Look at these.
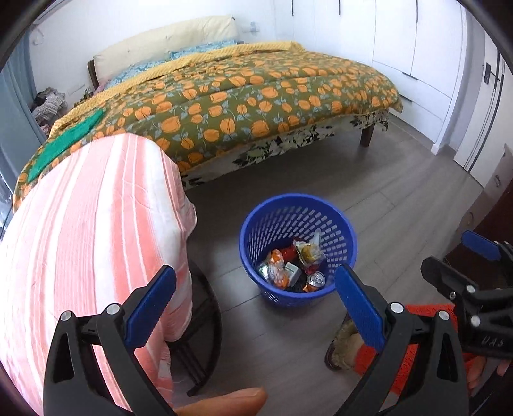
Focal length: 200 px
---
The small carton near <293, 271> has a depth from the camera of 52.9 cm.
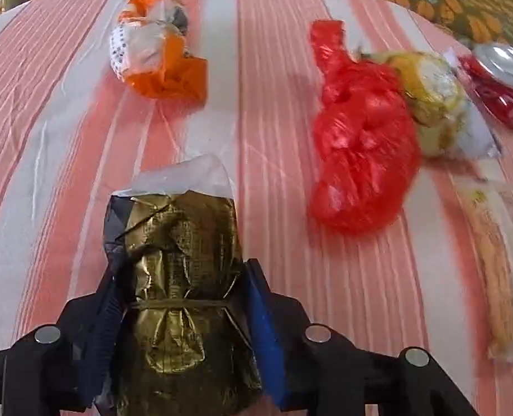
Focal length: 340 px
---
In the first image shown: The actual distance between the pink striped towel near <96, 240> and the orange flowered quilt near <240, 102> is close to 48.5 cm.
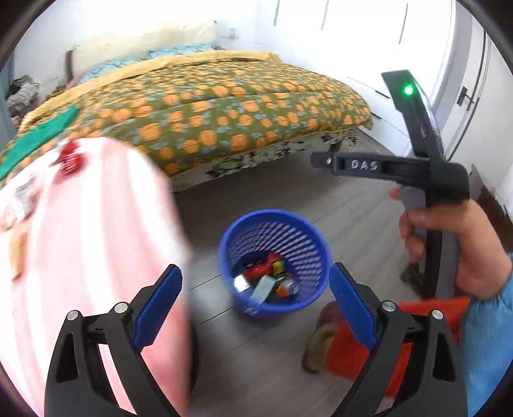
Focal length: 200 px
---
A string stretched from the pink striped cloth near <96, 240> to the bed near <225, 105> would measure 48.1 cm.
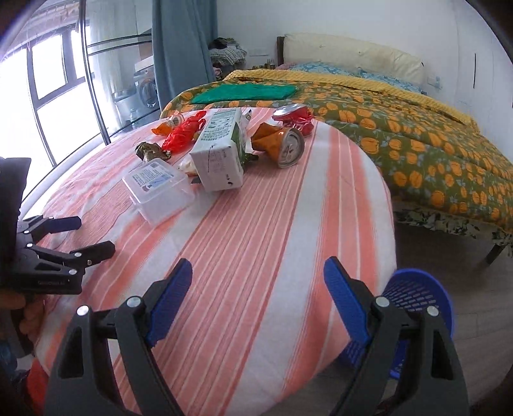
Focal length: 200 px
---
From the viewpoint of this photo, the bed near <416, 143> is 37.8 cm away.
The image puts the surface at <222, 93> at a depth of 63.5 cm.
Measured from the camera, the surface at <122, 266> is 14.8 cm away.
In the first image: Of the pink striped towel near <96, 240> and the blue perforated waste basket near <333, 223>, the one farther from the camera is the blue perforated waste basket.
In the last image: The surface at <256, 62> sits 199.9 cm from the camera.
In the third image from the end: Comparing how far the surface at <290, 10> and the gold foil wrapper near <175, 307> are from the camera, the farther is the surface at <290, 10>.
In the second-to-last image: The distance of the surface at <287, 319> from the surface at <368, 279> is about 38.7 cm.
